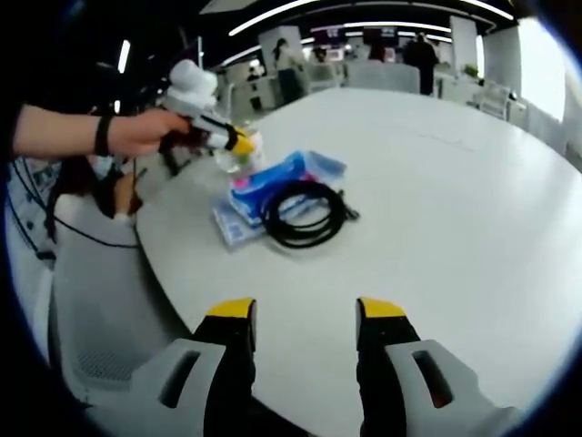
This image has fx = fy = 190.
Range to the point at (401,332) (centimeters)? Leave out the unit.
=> 6.3
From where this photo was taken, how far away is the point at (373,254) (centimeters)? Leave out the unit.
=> 20.1
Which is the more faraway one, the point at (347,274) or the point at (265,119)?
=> point at (265,119)
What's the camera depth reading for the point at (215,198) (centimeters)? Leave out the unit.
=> 34.9
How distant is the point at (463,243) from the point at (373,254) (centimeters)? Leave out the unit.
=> 12.5
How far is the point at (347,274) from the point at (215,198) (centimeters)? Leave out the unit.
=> 28.1
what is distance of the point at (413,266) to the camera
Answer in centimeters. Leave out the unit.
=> 17.7
